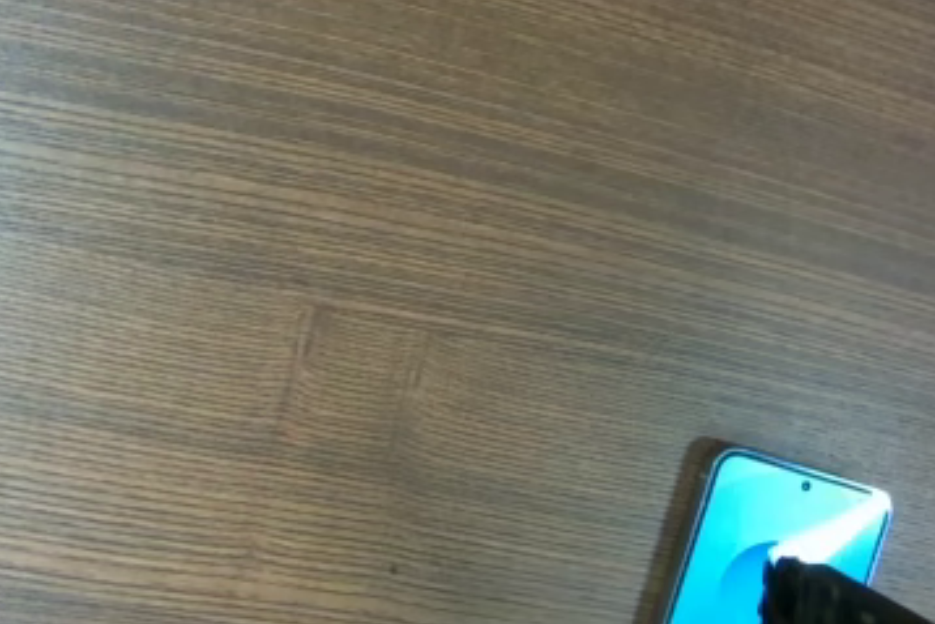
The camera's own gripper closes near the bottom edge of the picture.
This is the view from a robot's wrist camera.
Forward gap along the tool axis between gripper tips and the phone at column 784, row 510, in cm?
Still 15.5 cm.

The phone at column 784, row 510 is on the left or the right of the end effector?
Right!

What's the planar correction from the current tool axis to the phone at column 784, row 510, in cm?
Move 13.7 cm right and 11.7 cm down.

